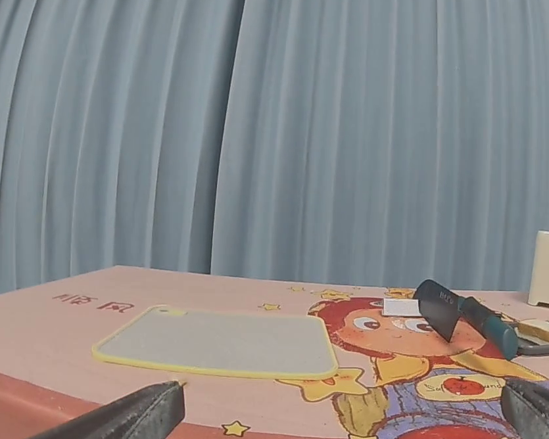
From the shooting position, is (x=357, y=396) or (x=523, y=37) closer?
(x=357, y=396)

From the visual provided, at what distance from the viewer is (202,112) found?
131.4cm

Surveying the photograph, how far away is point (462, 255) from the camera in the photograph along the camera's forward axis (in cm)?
118.7

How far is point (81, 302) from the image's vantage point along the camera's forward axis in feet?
1.681

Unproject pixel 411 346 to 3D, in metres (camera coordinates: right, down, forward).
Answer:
(0.168, 0.162, 0.395)

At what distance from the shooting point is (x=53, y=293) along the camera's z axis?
54.1cm

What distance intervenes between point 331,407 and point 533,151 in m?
1.367

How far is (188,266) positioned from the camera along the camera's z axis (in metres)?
1.323

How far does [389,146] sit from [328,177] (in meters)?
0.253

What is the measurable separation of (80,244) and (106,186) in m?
0.285

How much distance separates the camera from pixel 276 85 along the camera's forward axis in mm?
1296

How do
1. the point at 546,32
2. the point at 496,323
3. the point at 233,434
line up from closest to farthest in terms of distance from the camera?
the point at 233,434
the point at 496,323
the point at 546,32

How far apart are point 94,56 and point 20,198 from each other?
30.10 inches

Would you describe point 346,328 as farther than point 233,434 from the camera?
Yes

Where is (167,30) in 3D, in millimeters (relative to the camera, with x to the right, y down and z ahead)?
(-485, -819, 1388)

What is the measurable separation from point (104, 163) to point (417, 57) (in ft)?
4.527

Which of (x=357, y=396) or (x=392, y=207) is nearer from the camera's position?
(x=357, y=396)

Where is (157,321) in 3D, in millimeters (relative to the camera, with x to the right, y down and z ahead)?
(-160, 136, 449)

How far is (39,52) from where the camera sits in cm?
151.5

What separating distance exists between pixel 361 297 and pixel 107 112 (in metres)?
1.362

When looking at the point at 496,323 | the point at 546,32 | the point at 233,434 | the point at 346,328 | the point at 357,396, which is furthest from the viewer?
the point at 546,32

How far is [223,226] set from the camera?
51.16 inches

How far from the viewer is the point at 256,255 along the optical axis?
1.318 meters
